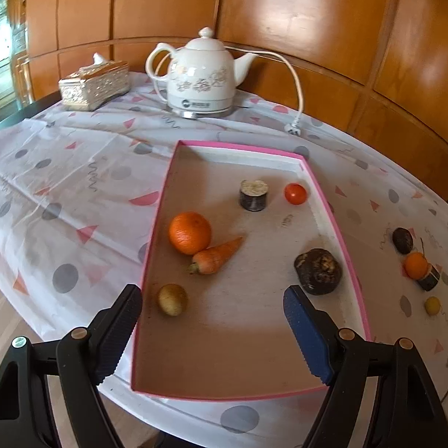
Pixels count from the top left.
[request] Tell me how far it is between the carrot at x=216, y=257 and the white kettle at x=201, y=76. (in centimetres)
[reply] 35.5 centimetres.
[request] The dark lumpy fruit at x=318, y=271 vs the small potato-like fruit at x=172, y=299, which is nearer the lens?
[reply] The small potato-like fruit.
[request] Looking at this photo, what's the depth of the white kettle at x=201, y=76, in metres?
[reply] 0.363 metres.
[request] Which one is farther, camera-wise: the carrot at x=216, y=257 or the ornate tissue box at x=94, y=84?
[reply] The ornate tissue box.
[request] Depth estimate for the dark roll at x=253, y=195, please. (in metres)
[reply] 0.245 metres.
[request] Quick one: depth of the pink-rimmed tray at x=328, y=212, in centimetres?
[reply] 23.8 centimetres.
